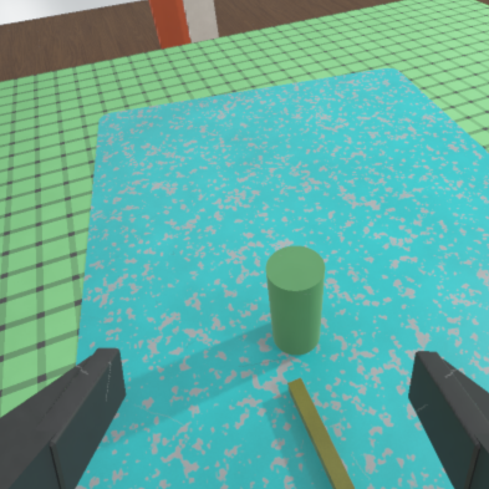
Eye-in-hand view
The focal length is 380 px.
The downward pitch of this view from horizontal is 46 degrees.
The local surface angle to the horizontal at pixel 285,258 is 0 degrees.
